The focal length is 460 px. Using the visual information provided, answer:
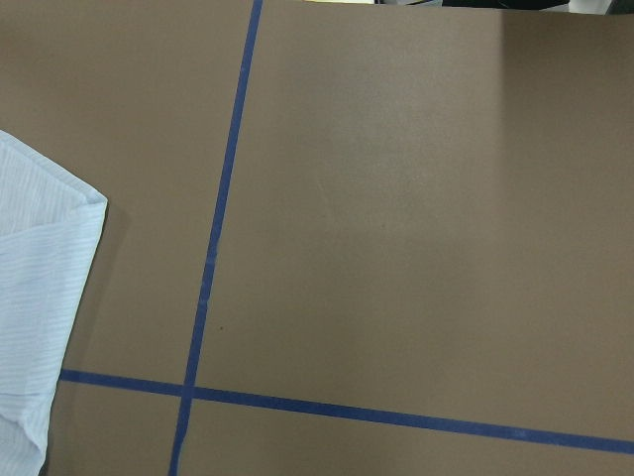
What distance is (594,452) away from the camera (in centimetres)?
36.3

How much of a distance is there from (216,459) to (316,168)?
27.2 centimetres

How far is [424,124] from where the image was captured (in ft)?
1.443

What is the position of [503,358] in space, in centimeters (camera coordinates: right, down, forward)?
(15.6, 10.2, 38.5)

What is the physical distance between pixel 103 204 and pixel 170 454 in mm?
234

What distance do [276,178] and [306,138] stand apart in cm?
4.9

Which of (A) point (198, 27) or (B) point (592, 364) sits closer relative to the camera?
(B) point (592, 364)

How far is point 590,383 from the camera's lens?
37.5cm

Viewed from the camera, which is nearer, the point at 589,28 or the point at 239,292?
the point at 239,292

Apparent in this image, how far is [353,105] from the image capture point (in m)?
0.450

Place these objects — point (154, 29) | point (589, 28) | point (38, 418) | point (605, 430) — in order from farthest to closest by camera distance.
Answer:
point (154, 29), point (589, 28), point (38, 418), point (605, 430)

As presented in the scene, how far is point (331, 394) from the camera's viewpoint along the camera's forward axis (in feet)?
1.278

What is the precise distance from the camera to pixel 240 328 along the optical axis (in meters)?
0.409

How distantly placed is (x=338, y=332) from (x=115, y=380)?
0.666ft

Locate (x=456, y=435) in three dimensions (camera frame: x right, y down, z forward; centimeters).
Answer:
(11.3, 16.3, 37.4)

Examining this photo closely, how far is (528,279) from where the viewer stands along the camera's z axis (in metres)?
0.399

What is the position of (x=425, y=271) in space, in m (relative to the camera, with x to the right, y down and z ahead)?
(0.095, 0.031, 0.407)

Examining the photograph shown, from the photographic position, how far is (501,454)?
36.8 cm

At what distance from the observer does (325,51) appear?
1.531 ft

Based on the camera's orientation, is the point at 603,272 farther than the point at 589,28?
No

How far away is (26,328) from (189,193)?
0.193 m

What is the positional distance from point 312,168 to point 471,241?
161 mm

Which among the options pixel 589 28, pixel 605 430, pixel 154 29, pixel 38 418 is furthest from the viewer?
pixel 154 29
